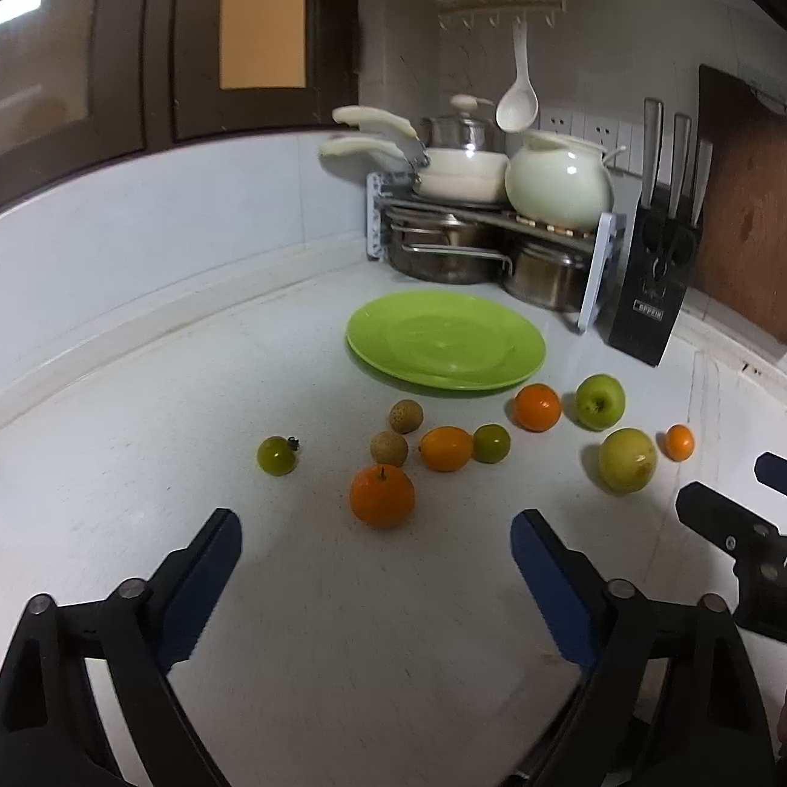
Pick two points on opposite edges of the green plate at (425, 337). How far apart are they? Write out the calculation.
Real size ≈ 21.6 cm
Edges: (348, 323), (544, 357)
Size in pixels = √((544 - 348)² + (357 - 323)²) = 199 px
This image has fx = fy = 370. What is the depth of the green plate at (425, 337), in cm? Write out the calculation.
Depth = focal length · real size / size in pixels = 370 · 21.6 / 199 = 40.2 cm
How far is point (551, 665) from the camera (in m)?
0.155
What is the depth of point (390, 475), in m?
0.222
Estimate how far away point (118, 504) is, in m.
0.236
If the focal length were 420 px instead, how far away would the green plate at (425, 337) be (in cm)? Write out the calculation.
Depth = focal length · real size / size in pixels = 420 · 21.6 / 199 = 45.6 cm
